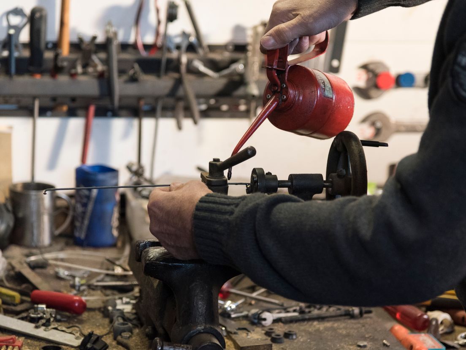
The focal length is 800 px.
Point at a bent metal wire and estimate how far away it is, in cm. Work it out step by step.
Pixel: (129, 187)
Edge pixels: (44, 191), (249, 184)
Apparent size = √((249 − 44)² + (191 − 184)²) = 205 px
Actual size ≈ 26.1 cm
Depth = focal length × actual size ÷ apparent size = 800 × 26.1 ÷ 205 = 101.9 cm
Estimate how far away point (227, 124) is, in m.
1.73
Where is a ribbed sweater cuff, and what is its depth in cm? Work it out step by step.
Pixel: (214, 227)
Edge pixels: (210, 263), (218, 194)
Apparent size = √((218 − 210)² + (263 − 194)²) = 69 px
Actual size ≈ 8.1 cm
Depth = focal length × actual size ÷ apparent size = 800 × 8.1 ÷ 69 = 93.9 cm
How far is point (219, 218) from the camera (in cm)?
92.6
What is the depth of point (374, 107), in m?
1.80
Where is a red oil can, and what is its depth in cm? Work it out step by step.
Pixel: (302, 97)
Edge pixels: (263, 96), (353, 100)
Apparent size = √((353 − 263)² + (100 − 96)²) = 90 px
Actual size ≈ 12.1 cm
Depth = focal length × actual size ÷ apparent size = 800 × 12.1 ÷ 90 = 107.6 cm
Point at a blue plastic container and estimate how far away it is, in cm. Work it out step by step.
Pixel: (96, 207)
Edge pixels: (95, 246), (96, 165)
Apparent size = √((96 − 95)² + (246 − 165)²) = 81 px
Actual size ≈ 15.2 cm
Depth = focal length × actual size ÷ apparent size = 800 × 15.2 ÷ 81 = 150.1 cm
